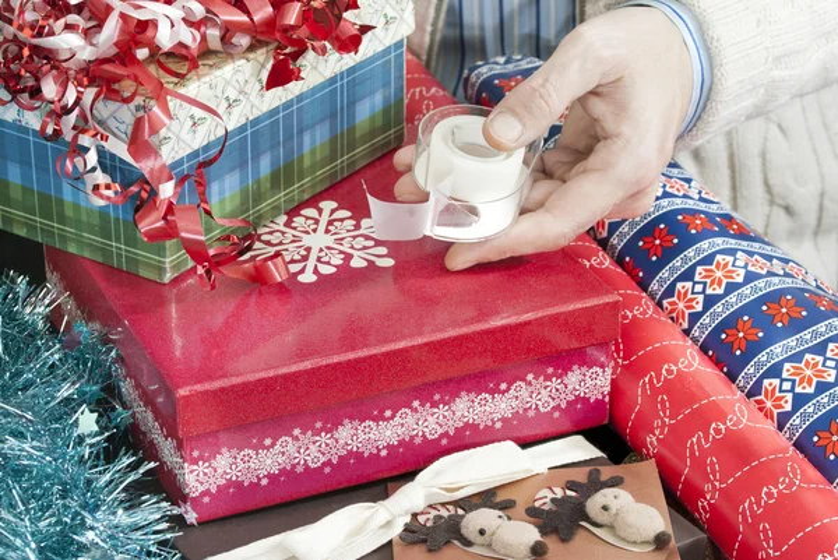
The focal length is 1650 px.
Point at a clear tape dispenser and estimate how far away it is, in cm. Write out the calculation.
Pixel: (458, 182)
Edge pixels: (381, 239), (539, 138)
Size in the image = sqrt((539 - 381)**2 + (239 - 138)**2) = 188 px
Real size ~ 8.0 cm
Distance from the camera = focal length * real size / size in the image = 1650 * 8.0 / 188 = 70.2 cm
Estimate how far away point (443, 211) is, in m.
0.705
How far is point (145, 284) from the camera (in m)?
0.698
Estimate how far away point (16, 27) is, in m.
0.639
